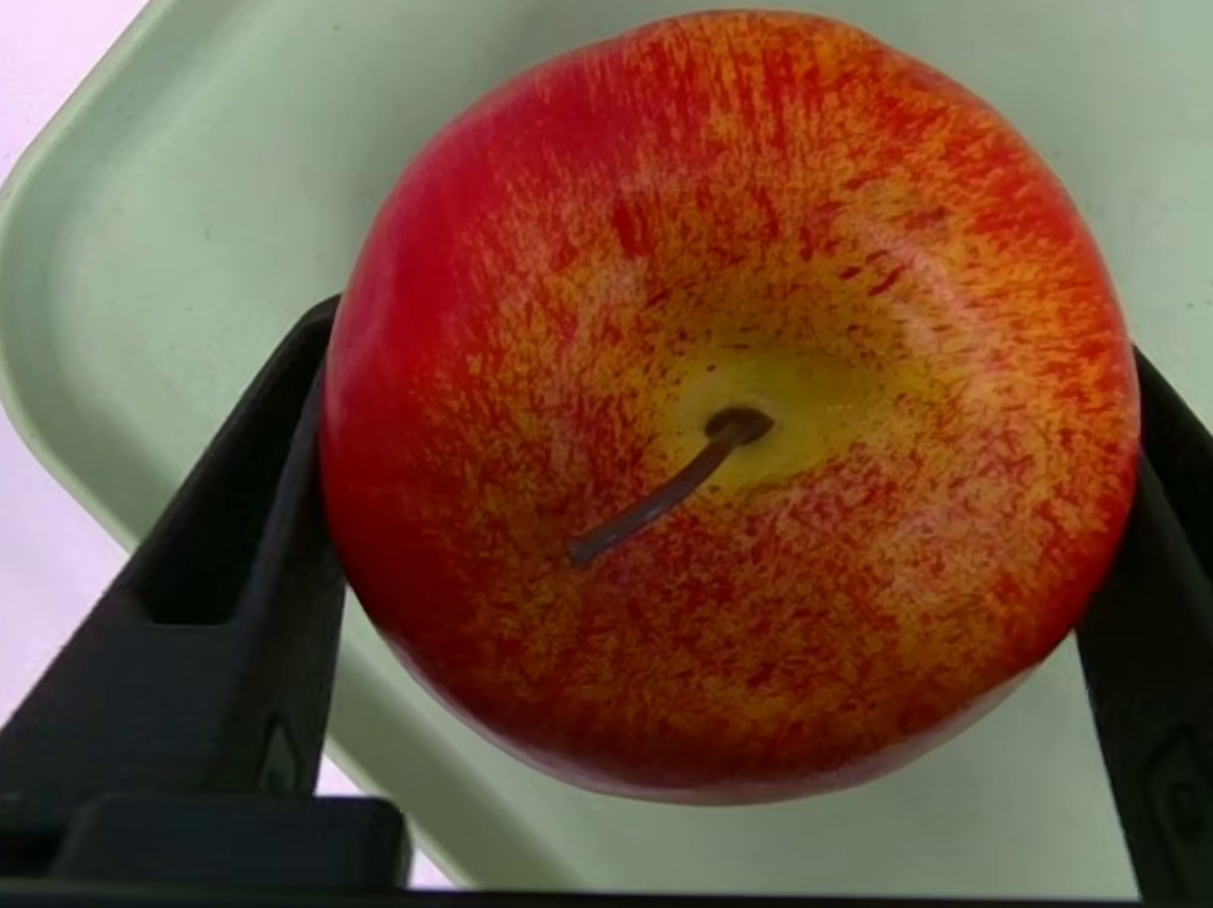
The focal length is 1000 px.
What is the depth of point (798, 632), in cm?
7.3
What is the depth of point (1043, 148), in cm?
13.6
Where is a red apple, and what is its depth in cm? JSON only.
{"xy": [729, 222], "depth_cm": 6.9}
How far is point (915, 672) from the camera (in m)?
0.073
